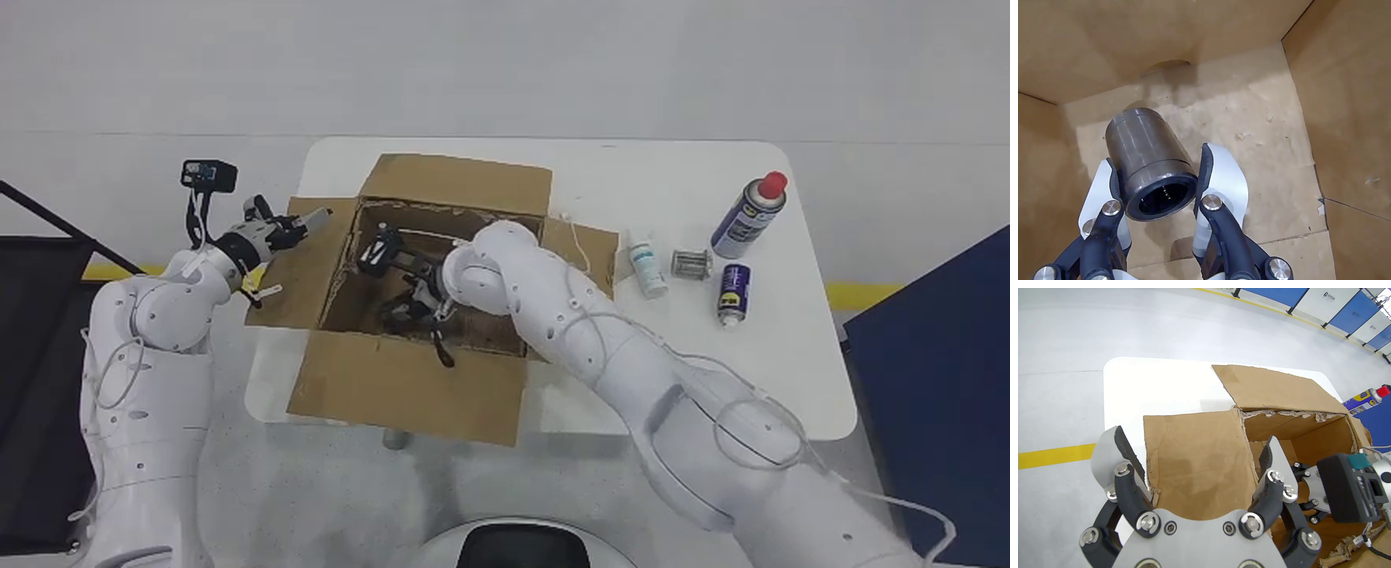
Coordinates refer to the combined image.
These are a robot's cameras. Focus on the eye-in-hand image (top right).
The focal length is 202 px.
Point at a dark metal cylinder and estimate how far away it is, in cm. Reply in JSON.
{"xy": [1149, 149], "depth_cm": 11.6}
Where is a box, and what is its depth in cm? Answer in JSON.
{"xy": [1373, 115], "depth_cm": 10.4}
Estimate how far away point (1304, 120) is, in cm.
17.4
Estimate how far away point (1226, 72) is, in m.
0.180
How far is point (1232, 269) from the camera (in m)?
0.063
